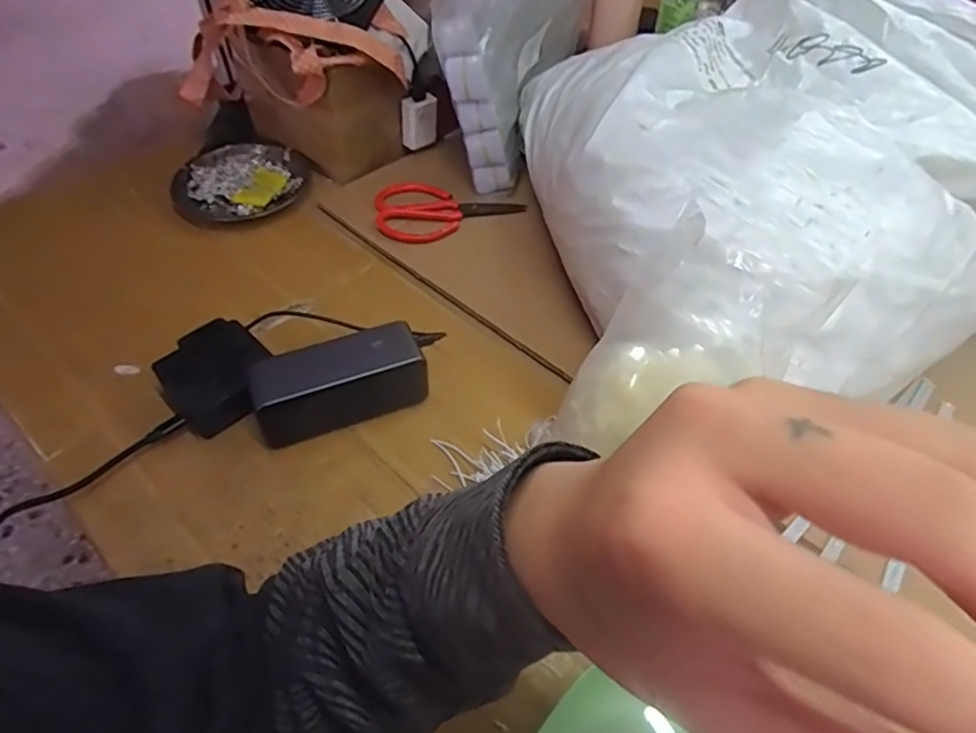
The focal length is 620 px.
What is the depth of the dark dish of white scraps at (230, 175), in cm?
69.1
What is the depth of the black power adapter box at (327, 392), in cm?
48.2
